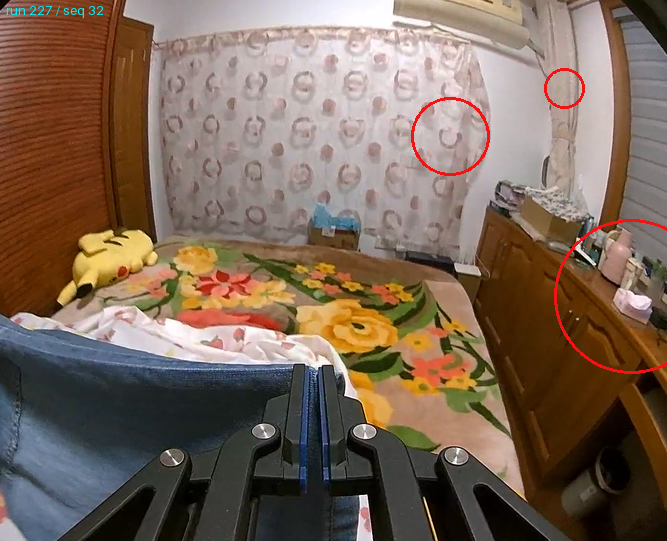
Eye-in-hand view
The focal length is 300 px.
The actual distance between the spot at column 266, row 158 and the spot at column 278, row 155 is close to 0.08 m.
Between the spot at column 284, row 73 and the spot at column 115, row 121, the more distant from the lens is the spot at column 284, row 73.
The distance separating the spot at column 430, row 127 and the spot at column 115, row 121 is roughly 1.69 m.
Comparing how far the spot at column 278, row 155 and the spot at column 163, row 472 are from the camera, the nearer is the spot at column 163, row 472.
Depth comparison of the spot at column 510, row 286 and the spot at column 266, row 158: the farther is the spot at column 266, row 158.
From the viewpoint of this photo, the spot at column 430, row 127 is 1.62 m away.
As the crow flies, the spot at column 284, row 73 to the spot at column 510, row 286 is 1.82 m.
